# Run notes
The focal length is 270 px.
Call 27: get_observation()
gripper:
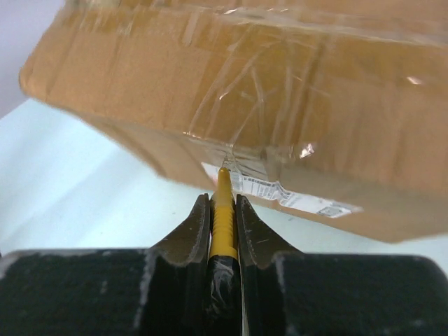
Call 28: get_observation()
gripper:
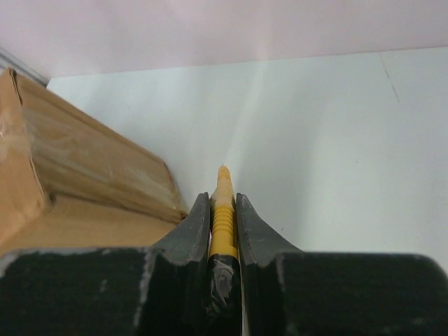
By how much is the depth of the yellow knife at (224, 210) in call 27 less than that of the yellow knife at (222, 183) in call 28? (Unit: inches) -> 1.2
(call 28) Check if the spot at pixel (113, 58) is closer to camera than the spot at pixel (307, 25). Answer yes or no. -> No
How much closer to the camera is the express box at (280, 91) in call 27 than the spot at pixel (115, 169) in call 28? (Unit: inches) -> 2.8
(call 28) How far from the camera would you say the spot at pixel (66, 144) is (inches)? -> 7.4
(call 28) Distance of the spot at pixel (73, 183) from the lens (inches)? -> 6.6
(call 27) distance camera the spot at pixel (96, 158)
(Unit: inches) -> 15.5
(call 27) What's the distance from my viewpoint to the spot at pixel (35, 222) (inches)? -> 14.8
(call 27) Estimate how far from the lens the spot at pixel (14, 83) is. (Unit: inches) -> 18.5
